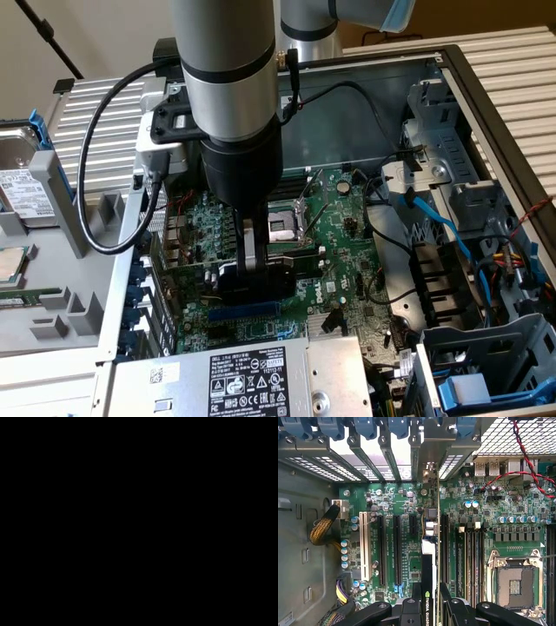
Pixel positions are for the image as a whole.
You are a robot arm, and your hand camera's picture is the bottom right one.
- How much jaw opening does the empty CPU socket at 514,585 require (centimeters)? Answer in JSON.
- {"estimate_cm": 5.0}
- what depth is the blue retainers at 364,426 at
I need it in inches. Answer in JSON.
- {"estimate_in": 3.9}
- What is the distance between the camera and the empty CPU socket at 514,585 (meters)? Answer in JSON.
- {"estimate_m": 0.228}
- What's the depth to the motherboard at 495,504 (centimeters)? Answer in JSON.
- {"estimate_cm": 22.6}
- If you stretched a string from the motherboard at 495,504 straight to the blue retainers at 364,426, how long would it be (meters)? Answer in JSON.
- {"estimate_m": 0.187}
